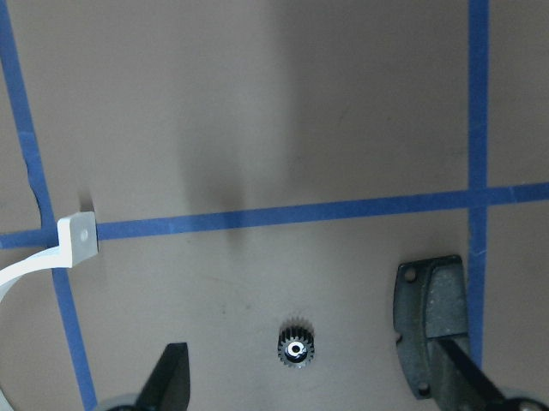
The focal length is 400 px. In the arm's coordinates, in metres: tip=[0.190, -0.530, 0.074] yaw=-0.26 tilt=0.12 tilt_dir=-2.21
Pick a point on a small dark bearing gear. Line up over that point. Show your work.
Small dark bearing gear: at (296, 342)
Spot straight below the gripper: (303, 278)
Error right in the image ≈ -0.004 m
Error up in the image ≈ -0.040 m
Image right, in the arm's axes = (cos(yaw), sin(yaw)) = (cos(-0.26), sin(-0.26)) = (0.966, -0.257)
Image up, in the arm's axes = (-sin(yaw), cos(yaw)) = (0.257, 0.966)
Move = error right * image right + error up * image up = -0.004 * (0.966, -0.257) + (-0.040) * (0.257, 0.966) = (-0.014, -0.038) m
Goal = tip + move = (0.190, -0.530) + (-0.014, -0.038) = (0.176, -0.568) m
Length of the move = sqrt((-0.014)^2 + (-0.038)^2) = 0.040 m
Already lined up (within 0.02 m)? 0.040 >= 0.02, so no
